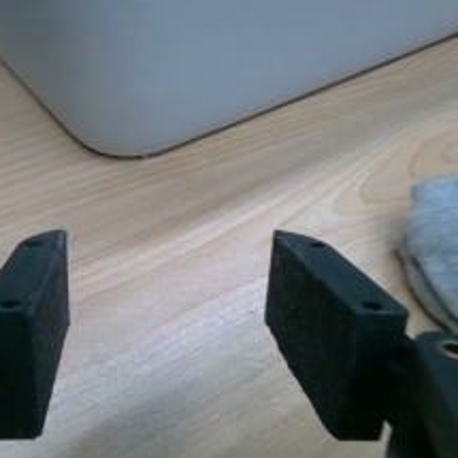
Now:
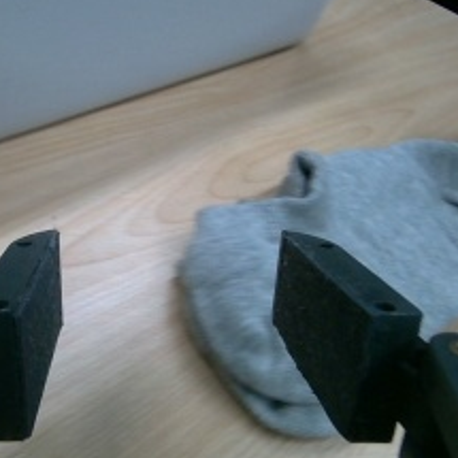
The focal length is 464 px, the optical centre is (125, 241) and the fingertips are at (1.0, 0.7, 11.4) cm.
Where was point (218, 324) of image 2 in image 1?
[457, 288]
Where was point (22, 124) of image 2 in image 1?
[222, 120]
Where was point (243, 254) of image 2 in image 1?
out of view
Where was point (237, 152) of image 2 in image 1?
[433, 134]
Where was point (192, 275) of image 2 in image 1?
[421, 244]
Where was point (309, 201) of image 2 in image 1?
out of view
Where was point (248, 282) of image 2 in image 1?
out of view
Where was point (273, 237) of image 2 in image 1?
out of view
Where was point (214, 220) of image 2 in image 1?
[435, 192]
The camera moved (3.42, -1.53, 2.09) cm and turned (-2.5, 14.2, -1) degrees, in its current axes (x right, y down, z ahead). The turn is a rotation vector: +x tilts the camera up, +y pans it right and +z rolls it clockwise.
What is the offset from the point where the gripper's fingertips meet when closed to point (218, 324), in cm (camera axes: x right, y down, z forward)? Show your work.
In image 1: (457, 288)
Lens distortion: small
Corrected for the turn = (457, 288) rotated by (2.5, -14.2, 1) degrees = (305, 267)
Disparity in x = 305 - 218 = 87 px
Pixels from centre = 305 - 125 = 180 px
Depth = (focal length * move right - pixels from centre * move ahead) / disparity = (464 * 3.42 - 180 * 2.09) / 87 = (1586.88 - 376.2) / 87 = 1210.68 / 87 = 13.9 cm
Right of the camera = (x - centre x) * depth / focal length = (218 - 125) * 13.9 / 464 = 2.8 cm
Down from the camera = (y - centre y) * depth / focal length = (324 - 241) * 13.9 / 464 = 2.5 cm
From the fingertips = (right, down, depth) - fingertips = (2.8, 2.5, 13.9) - (1.0, 0.7, 11.4) = (1.8, 1.8, 2.5) cm
If I closed now, would that point be between the fingertips? no
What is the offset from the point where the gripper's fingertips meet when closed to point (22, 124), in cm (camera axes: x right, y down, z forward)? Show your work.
In image 1: (222, 120)
Lens distortion: small
Corrected for the turn = (222, 120) rotated by (2.5, -14.2, 1) degrees = (108, 102)
Disparity in x = 108 - 22 = 86 px
Pixels from centre = 108 - 125 = -17 px
Depth = (focal length * move right - pixels from centre * move ahead) / disparity = (464 * 3.42 - (-17) * 2.09) / 86 = (1586.88 - (-35.53)) / 86 = 1622.41 / 86 = 18.9 cm
Right of the camera = (x - centre x) * depth / focal length = (22 - 125) * 18.9 / 464 = -4.2 cm
Down from the camera = (y - centre y) * depth / focal length = (124 - 241) * 18.9 / 464 = -4.8 cm
From the fingertips = (right, down, depth) - fingertips = (-4.2, -4.8, 18.9) - (1.0, 0.7, 11.4) = (-5.2, -5.5, 7.5) cm
If I closed now, would that point be between the fingertips? no
